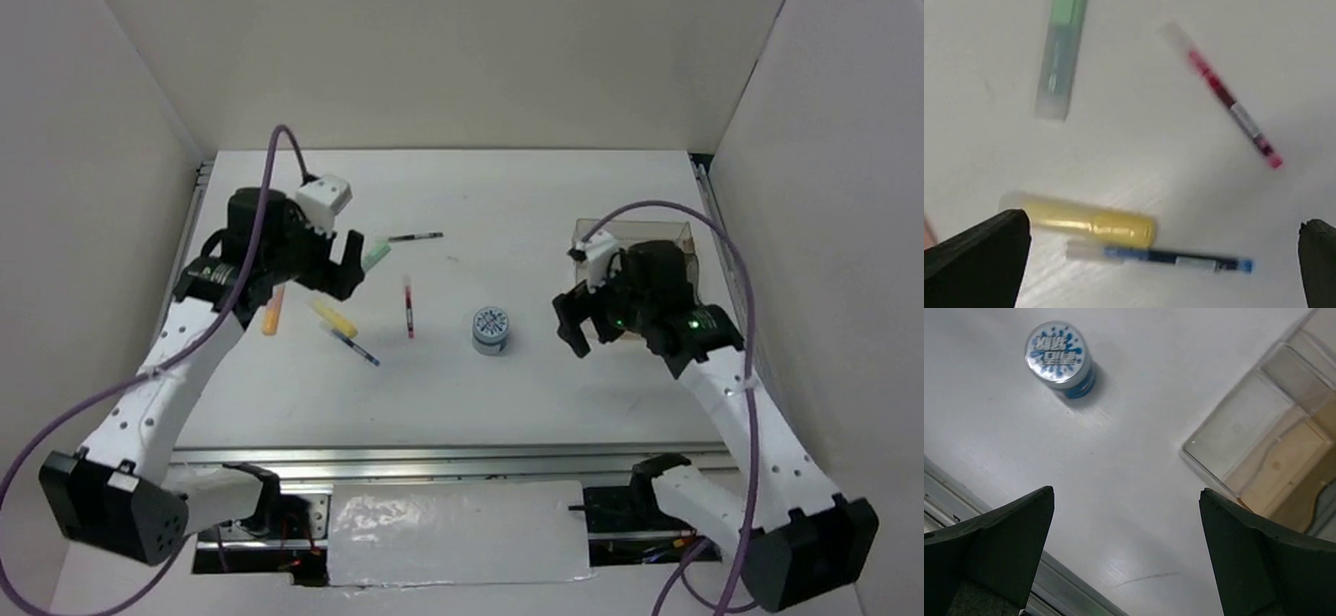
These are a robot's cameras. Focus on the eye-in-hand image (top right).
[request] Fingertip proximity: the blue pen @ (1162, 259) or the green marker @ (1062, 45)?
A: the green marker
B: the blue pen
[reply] B: the blue pen
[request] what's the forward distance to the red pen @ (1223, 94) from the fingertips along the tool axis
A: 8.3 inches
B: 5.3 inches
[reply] A: 8.3 inches
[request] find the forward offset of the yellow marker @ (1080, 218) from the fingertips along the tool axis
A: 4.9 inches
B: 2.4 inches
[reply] A: 4.9 inches
